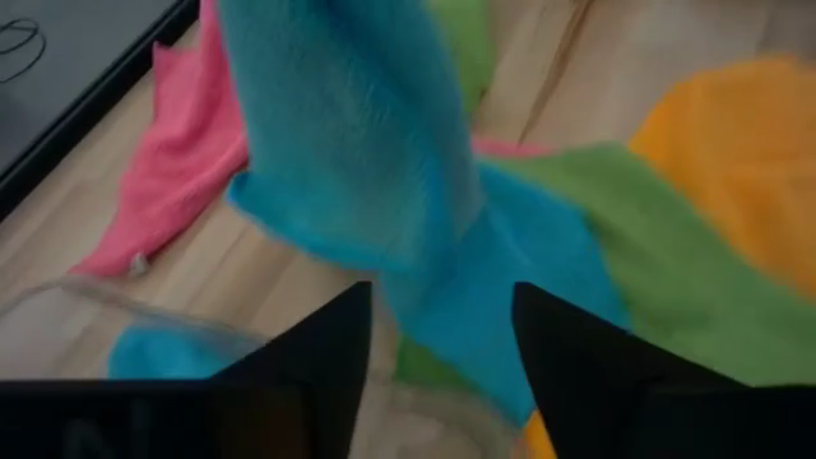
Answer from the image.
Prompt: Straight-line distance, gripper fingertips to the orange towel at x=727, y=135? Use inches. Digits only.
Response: 11.0

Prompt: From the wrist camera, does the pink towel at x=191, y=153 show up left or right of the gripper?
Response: left

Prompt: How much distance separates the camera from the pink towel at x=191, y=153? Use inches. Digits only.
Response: 13.9

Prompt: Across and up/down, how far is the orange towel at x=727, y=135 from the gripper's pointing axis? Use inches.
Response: 8.1 to the right, 0.9 up

